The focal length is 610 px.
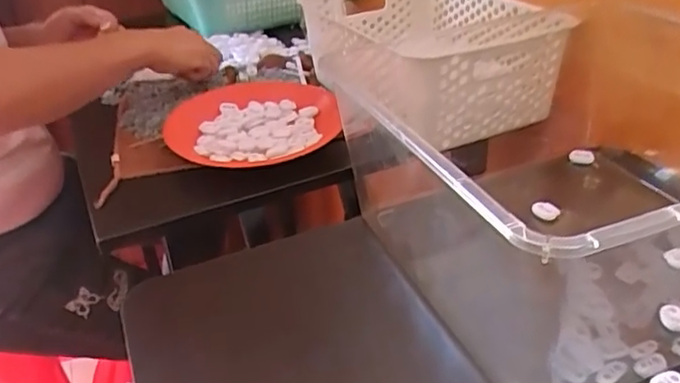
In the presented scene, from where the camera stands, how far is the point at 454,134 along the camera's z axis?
61.7cm

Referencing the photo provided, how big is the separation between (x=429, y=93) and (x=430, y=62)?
3.2 centimetres

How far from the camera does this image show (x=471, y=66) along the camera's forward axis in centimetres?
58.7

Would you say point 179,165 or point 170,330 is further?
point 179,165

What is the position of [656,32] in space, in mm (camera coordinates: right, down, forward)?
(277, -139, 532)

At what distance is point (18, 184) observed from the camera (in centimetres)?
73.1

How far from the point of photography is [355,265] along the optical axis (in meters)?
0.49

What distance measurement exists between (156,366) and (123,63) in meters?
0.34

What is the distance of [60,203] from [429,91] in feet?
1.58

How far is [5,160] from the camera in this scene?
719 mm

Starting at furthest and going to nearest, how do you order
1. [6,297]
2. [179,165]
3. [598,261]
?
[6,297]
[179,165]
[598,261]

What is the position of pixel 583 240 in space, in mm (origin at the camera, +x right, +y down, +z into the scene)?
(100, 20, 250)

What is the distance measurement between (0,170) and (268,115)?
1.075 ft

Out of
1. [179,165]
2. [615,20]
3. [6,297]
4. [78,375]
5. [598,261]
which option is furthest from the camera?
[78,375]

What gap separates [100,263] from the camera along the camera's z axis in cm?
76.2

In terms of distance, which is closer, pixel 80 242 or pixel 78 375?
pixel 80 242

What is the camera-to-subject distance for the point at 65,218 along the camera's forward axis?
75.2 centimetres

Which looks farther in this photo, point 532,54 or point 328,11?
point 328,11

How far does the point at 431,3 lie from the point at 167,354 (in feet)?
2.03

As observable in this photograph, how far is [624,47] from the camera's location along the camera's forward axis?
56.0 cm

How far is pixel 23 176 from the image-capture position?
28.97 inches

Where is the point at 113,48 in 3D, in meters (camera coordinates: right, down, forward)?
(-0.242, -0.154, 0.651)

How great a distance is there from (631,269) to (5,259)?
0.68 metres
